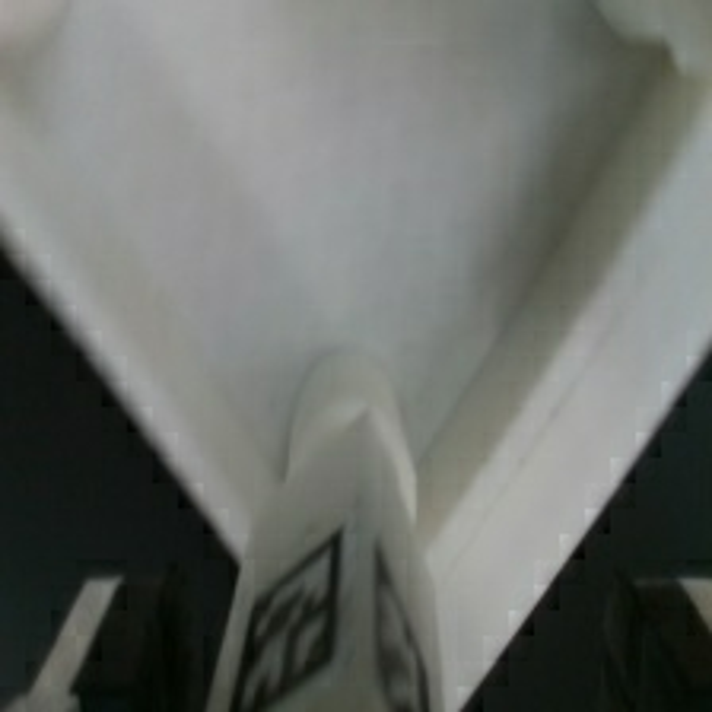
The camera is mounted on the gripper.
Of the two, the spot at pixel (x=144, y=74) and the spot at pixel (x=583, y=564), the one nearest the camera is the spot at pixel (x=144, y=74).
Given the spot at pixel (x=386, y=662) and the spot at pixel (x=557, y=554), the farther one from the lens is the spot at pixel (x=557, y=554).
The spot at pixel (x=681, y=564) sits 16.9 cm from the camera.
Measured from the camera, the spot at pixel (x=500, y=354) is 14.5 cm away.
From the spot at pixel (x=386, y=662) to the spot at pixel (x=681, y=564) it is 14.2 cm.
Along the camera's viewing axis, the spot at pixel (x=417, y=77) is 13.6 cm out.
Straight-line distance, the spot at pixel (x=144, y=74) to the spot at pixel (x=500, y=354): 10.6 cm.
